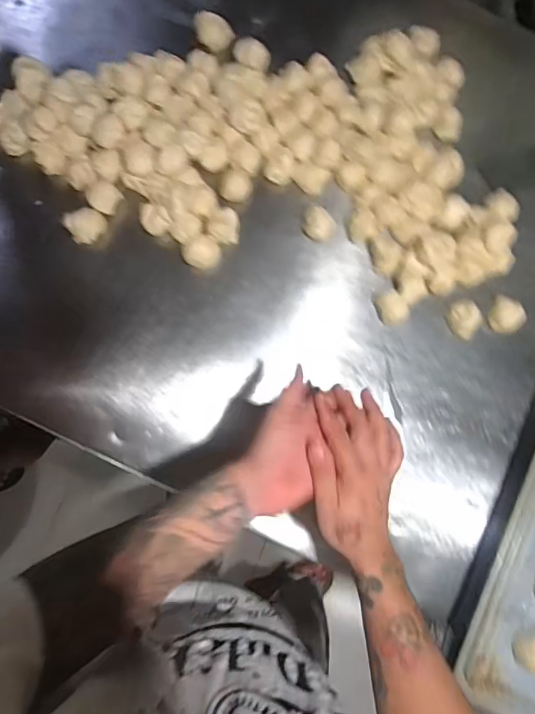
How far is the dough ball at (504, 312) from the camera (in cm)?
64.0
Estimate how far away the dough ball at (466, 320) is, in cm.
63.2
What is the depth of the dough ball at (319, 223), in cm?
62.9
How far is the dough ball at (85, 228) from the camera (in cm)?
61.3
